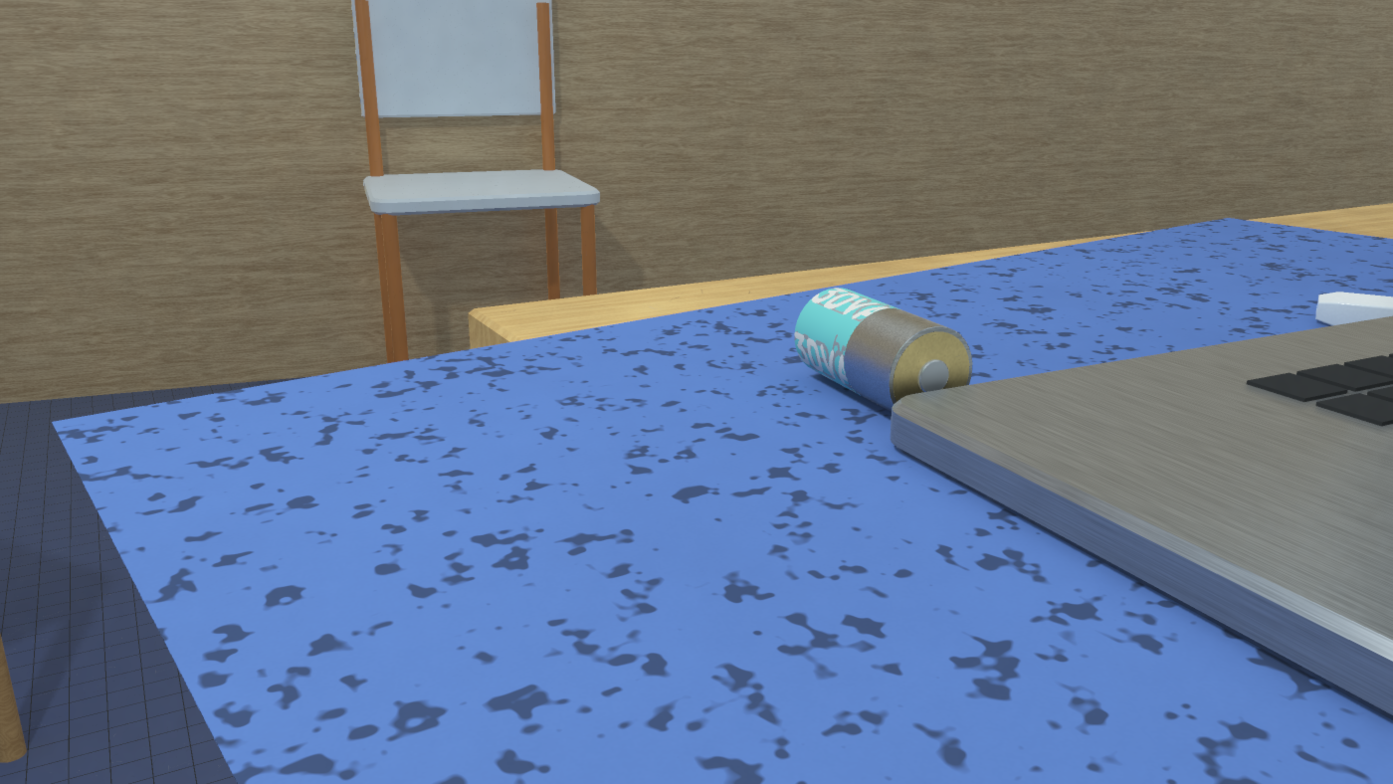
**Question:** Does the spot at pixel (352, 271) lie farther from the camera than the spot at pixel (999, 382)?
**Answer:** yep

**Question:** Find the distance between the spot at pixel (968, 434) and the spot at pixel (834, 327). [m] Tell me briefly.
**Answer:** Looks like 0.07 meters.

**Question:** Estimate how far from the lens the battery at (879, 347) is. [m] Answer in a sentence.
**Answer:** I'd say 0.28 meters.

**Question:** So how far away from us is the spot at pixel (170, 268) in this picture (m)? Tell me briefly.
**Answer:** 2.32 meters.

**Question:** Find the distance between the spot at pixel (968, 434) and the camera. [m] Answer in a sentence.
**Answer:** The camera is 0.24 meters from the spot at pixel (968, 434).

**Question:** Work out how far the spot at pixel (387, 310) is from the camera's viewpoint. [m] Tell me briefly.
**Answer:** Somewhere near 2.42 meters.

